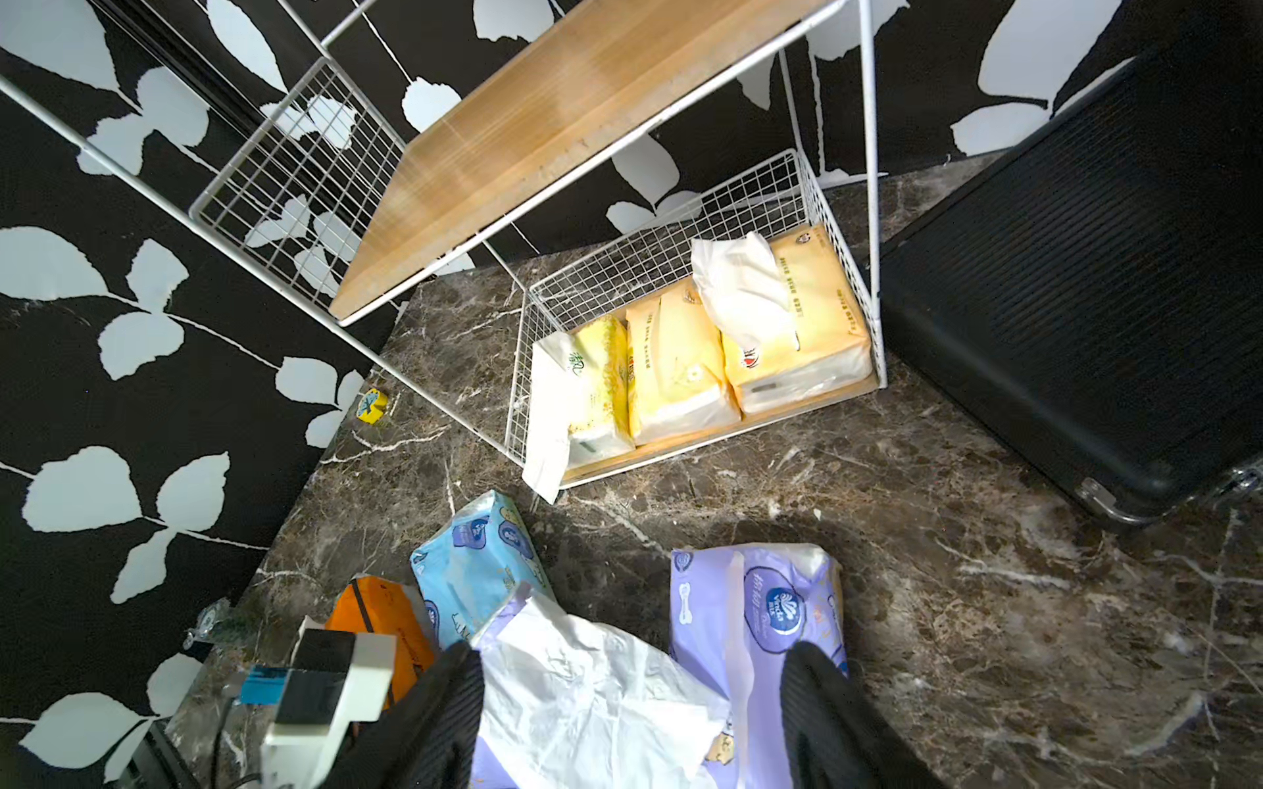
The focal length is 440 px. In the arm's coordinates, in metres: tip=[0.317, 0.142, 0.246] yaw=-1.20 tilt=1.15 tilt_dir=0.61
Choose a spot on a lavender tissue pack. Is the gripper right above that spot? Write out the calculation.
Lavender tissue pack: pixel (756, 598)
Going straight down, the gripper lands at: (807, 720)
Offset right in the image ≈ -0.006 m
Offset up in the image ≈ 0.051 m
Image right, in the arm's axes = (cos(yaw), sin(yaw)) = (cos(-1.20), sin(-1.20)) = (0.362, -0.932)
Image up, in the arm's axes = (-sin(yaw), cos(yaw)) = (0.932, 0.362)
Move = offset right × image right + offset up × image up = -0.006 × (0.362, -0.932) + 0.051 × (0.932, 0.362) = (0.045, 0.024) m
Goal = tip + move = (0.317, 0.142) + (0.045, 0.024) = (0.362, 0.166) m
Distance to move = √(0.045² + 0.024²) = 0.051 m
Lined up (within 0.02 m)? 0.051 ≥ 0.02, so no
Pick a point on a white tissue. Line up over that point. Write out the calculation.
White tissue: pixel (739, 277)
Going straight down, the gripper lands at: (807, 720)
Offset right in the image ≈ 0.022 m (measured parallel to the ground, though from here the point appears left of the landing spot)
Offset up in the image ≈ 0.271 m
Image right, in the arm's axes = (cos(yaw), sin(yaw)) = (cos(-1.20), sin(-1.20)) = (0.362, -0.932)
Image up, in the arm's axes = (-sin(yaw), cos(yaw)) = (0.932, 0.362)
Move = offset right × image right + offset up × image up = 0.022 × (0.362, -0.932) + 0.271 × (0.932, 0.362) = (0.261, 0.078) m
Goal = tip + move = (0.317, 0.142) + (0.261, 0.078) = (0.578, 0.220) m
Distance to move = √(0.261² + 0.078²) = 0.272 m
Lined up to begin with (within 0.02 m)? 0.272 ≥ 0.02, so no
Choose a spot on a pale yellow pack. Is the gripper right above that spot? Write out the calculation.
Pale yellow pack: pixel (804, 365)
Going straight down, the gripper lands at: (807, 720)
Offset right in the image ≈ 0.051 m
Offset up in the image ≈ 0.192 m
Image right, in the arm's axes = (cos(yaw), sin(yaw)) = (cos(-1.20), sin(-1.20)) = (0.362, -0.932)
Image up, in the arm's axes = (-sin(yaw), cos(yaw)) = (0.932, 0.362)
Move = offset right × image right + offset up × image up = 0.051 × (0.362, -0.932) + 0.192 × (0.932, 0.362) = (0.197, 0.022) m
Goal = tip + move = (0.317, 0.142) + (0.197, 0.022) = (0.514, 0.164) m
Distance to move = √(0.197² + 0.022²) = 0.198 m
Lined up (within 0.02 m)? 0.198 ≥ 0.02, so no
